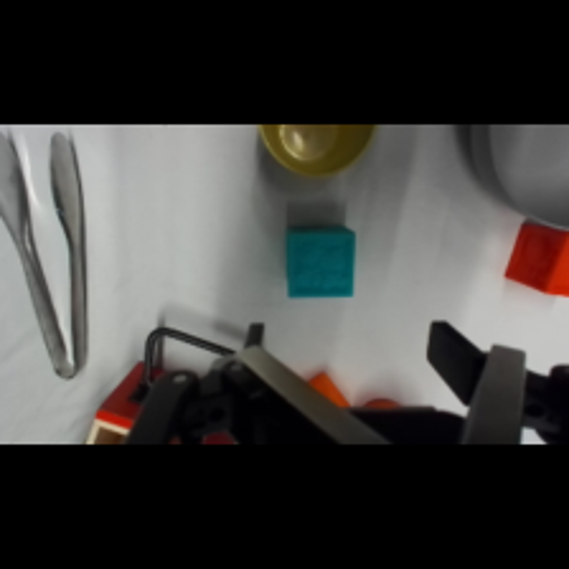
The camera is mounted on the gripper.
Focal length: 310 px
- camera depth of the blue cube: 25.7 centimeters
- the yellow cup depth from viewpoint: 27.5 centimeters
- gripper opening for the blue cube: 5.5 centimeters
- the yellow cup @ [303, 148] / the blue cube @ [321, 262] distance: 10.7 centimeters
